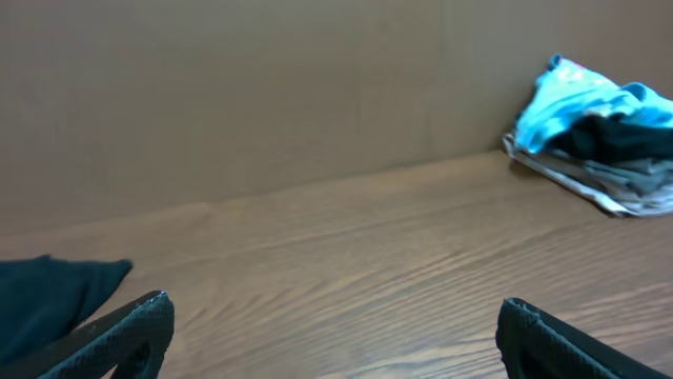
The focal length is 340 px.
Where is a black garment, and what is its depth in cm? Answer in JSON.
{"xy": [602, 140], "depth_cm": 49.2}
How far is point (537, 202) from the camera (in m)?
0.536
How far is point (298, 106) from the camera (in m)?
0.557
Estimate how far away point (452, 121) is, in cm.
65.8
